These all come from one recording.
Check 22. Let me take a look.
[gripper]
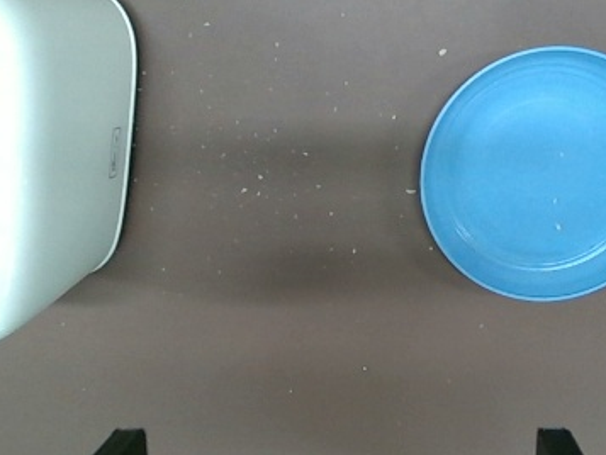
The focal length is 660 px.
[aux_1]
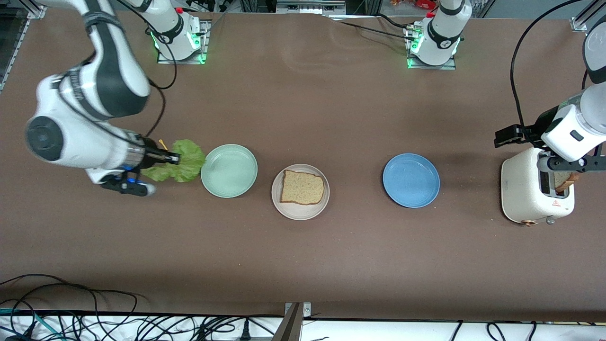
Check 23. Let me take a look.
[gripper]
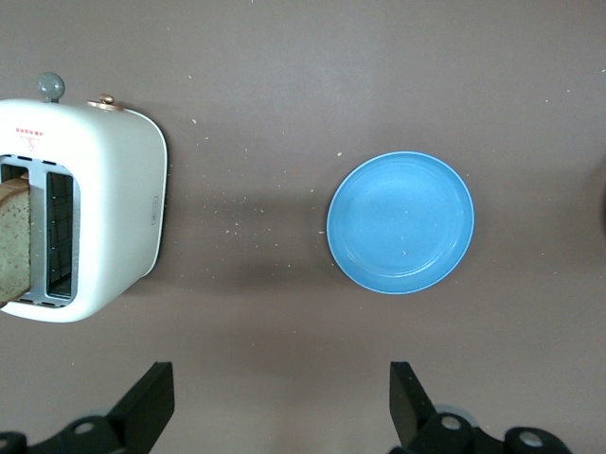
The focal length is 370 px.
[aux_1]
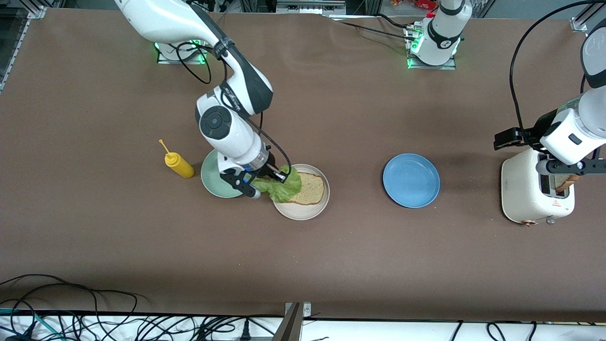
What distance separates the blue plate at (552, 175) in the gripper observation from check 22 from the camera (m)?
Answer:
0.495 m
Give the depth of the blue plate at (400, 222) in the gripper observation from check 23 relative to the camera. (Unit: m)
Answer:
0.511 m
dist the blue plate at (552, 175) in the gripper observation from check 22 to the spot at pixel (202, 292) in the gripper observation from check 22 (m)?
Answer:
0.301 m
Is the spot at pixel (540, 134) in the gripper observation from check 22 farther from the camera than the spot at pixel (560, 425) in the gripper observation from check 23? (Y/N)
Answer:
N
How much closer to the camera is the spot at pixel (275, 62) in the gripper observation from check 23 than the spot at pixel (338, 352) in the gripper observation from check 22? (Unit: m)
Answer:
0.106 m
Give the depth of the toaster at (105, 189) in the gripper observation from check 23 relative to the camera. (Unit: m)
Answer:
0.349 m
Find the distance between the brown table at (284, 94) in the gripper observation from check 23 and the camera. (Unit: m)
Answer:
0.472 m
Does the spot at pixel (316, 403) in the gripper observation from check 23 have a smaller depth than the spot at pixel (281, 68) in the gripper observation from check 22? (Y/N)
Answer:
N
